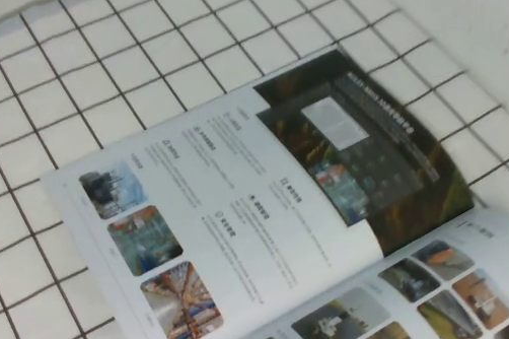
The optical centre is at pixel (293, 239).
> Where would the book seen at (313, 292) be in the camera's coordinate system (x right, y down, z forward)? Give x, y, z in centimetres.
[1.6, 4.0, 46.7]
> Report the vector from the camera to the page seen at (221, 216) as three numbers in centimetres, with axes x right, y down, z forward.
[-5.7, -1.8, 48.8]
